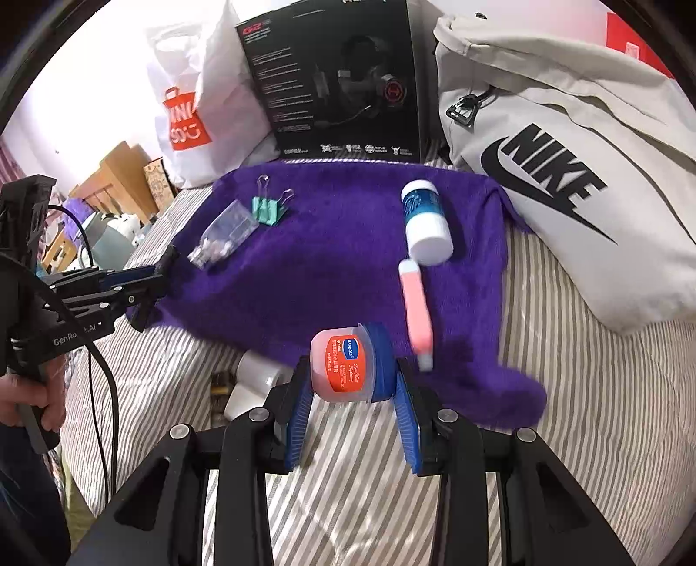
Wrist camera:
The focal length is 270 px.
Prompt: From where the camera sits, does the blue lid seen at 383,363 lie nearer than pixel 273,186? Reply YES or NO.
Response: YES.

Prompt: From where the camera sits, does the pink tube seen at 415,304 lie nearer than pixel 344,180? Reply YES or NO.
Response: YES.

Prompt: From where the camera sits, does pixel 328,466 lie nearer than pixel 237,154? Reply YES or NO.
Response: YES.

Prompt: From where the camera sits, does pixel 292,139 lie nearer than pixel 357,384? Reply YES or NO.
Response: NO.

